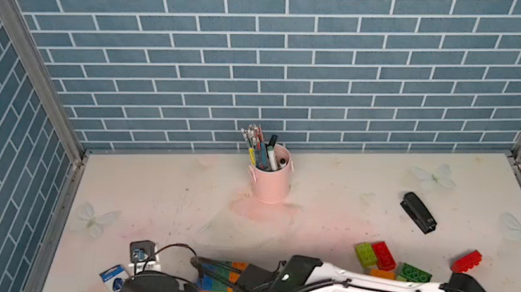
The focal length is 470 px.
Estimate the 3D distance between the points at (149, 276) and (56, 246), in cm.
57.4
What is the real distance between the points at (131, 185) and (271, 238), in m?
0.387
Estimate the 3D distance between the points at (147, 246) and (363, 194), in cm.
62.2
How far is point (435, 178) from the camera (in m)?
1.189
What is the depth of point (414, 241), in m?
1.080
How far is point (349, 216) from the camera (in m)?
1.111
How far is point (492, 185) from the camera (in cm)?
118.8
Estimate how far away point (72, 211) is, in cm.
111.3
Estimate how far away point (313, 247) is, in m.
1.042
